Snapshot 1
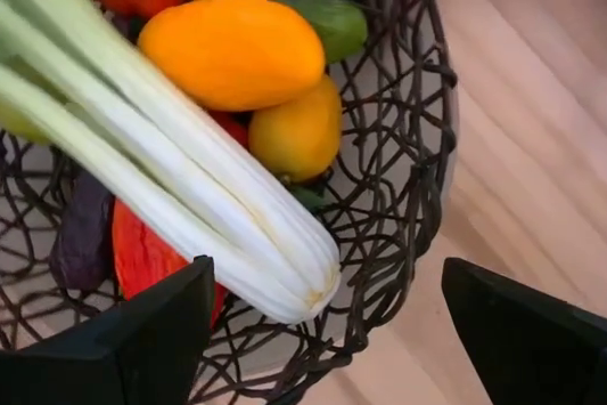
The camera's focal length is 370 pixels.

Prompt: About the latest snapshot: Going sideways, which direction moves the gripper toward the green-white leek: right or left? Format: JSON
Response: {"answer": "left"}

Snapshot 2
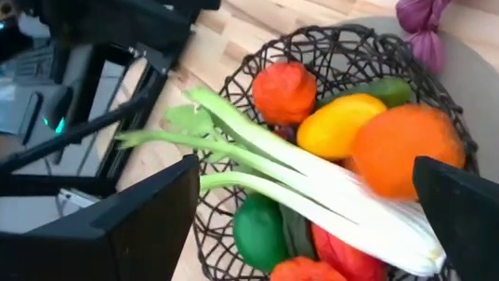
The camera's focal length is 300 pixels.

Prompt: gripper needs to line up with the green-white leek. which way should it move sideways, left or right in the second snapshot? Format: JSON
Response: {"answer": "right"}

